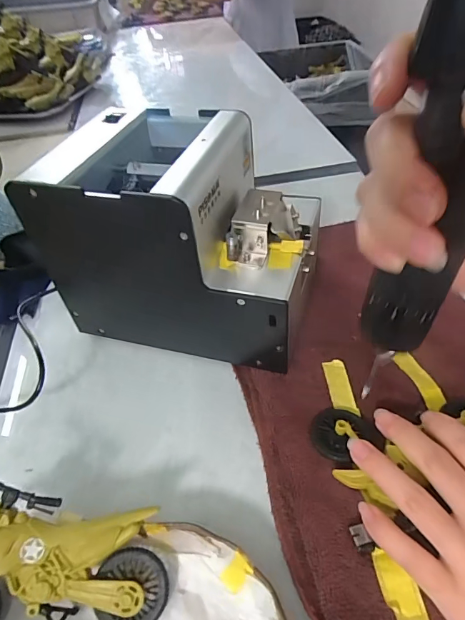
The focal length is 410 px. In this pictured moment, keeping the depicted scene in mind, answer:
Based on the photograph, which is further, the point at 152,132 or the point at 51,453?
the point at 152,132

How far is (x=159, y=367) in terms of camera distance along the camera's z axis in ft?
1.041

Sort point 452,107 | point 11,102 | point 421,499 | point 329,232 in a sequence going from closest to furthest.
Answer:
point 452,107 → point 421,499 → point 329,232 → point 11,102

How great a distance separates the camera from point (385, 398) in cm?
27.9

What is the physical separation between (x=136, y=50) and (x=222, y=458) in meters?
1.271

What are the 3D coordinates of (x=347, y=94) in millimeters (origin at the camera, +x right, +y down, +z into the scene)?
(304, -570, 1078)

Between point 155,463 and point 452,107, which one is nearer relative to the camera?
point 452,107

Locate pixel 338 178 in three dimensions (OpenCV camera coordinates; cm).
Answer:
(13.6, -16.8, 51.9)

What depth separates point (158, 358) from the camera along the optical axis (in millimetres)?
322

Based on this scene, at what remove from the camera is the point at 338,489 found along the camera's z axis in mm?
241

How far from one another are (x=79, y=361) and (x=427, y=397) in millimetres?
266

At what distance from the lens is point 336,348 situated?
1.008ft

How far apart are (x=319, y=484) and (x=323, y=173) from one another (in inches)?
15.89

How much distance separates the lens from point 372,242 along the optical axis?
17.6 centimetres

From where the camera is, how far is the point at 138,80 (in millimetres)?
1227

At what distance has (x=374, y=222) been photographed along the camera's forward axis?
171mm

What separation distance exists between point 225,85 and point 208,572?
3.829ft

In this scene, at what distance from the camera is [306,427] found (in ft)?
0.885

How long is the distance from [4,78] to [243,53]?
593 millimetres

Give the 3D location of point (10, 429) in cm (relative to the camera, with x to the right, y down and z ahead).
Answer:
(-16.1, 8.7, 29.5)

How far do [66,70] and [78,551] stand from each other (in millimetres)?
838

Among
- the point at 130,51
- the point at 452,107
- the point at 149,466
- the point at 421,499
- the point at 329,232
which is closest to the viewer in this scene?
the point at 452,107

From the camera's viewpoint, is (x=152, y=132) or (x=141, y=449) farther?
(x=152, y=132)
